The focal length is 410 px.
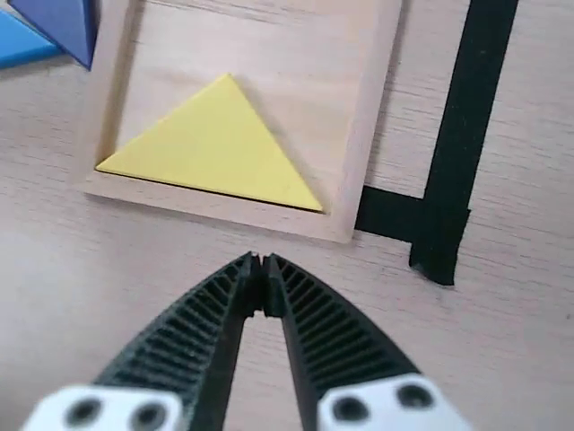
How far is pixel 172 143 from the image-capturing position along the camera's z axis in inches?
6.57

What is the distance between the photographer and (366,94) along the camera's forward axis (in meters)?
0.165

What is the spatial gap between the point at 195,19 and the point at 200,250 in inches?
3.89

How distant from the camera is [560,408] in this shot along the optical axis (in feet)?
0.555

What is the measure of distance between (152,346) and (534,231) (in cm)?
15.5

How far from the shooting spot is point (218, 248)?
177 millimetres

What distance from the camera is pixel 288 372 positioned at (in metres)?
0.176

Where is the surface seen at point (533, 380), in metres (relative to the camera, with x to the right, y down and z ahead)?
(0.105, 0.071, 0.170)

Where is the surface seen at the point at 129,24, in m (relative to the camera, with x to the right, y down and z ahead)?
(-0.065, -0.078, 0.173)

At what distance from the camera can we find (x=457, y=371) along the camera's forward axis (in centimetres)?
17.2

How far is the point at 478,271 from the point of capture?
17.0 centimetres

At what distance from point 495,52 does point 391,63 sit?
0.042 meters

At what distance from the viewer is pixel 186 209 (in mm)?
170

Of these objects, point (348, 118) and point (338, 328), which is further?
point (348, 118)

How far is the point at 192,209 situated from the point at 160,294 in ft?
0.137

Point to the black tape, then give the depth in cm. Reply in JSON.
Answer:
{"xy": [466, 116], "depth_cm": 16.9}

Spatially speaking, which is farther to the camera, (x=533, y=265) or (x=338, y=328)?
(x=533, y=265)
